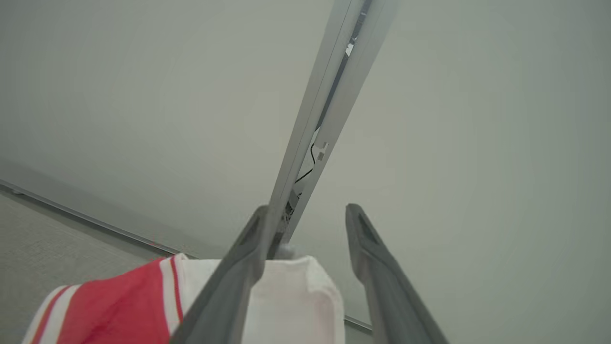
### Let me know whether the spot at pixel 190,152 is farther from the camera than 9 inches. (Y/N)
Y

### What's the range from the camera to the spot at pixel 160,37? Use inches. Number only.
14.4

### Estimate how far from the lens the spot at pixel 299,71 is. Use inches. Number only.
13.7

